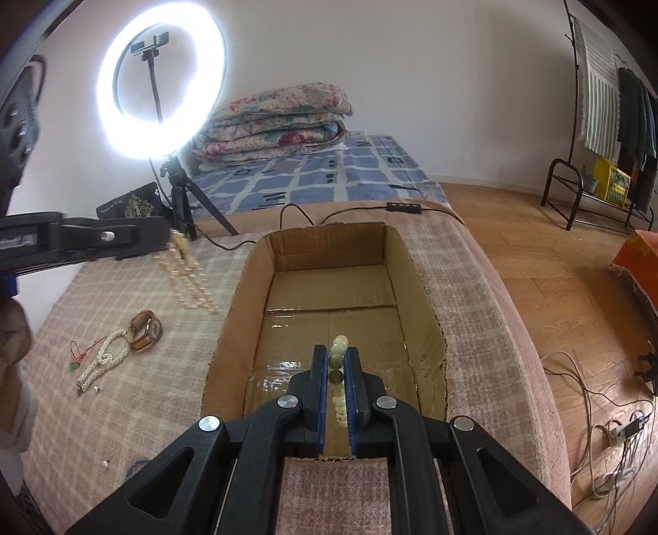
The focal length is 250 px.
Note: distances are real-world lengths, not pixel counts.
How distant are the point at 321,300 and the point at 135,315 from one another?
0.30 m

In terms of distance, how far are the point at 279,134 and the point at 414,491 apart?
3.777ft

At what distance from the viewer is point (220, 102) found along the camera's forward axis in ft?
3.82

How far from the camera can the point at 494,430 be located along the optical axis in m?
0.16

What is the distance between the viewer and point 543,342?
546mm

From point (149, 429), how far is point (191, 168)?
1207mm

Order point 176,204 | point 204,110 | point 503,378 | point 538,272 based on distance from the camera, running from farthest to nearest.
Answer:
point 538,272, point 176,204, point 204,110, point 503,378

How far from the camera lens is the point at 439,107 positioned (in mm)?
1133

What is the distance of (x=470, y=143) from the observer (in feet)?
4.11

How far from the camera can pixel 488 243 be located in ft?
3.07

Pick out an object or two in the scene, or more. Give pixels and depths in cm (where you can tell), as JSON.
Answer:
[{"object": "box", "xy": [329, 254], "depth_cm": 33.4}, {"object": "green pendant", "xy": [79, 358]}, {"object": "brown-strapped wristwatch", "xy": [143, 329]}, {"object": "looped pearl necklace", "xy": [103, 361]}, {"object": "checked cloth", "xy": [123, 411]}]

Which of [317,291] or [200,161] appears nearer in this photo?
[317,291]

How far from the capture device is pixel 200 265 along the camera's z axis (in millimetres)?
396

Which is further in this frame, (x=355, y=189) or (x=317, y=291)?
(x=355, y=189)

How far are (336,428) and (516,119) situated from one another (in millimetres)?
1921

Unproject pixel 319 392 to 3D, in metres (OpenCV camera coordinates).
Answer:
(-0.004, 0.037, 0.083)

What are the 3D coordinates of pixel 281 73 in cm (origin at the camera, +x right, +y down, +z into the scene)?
(-29.0, -122.9, 106.4)

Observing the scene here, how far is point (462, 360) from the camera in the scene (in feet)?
0.72
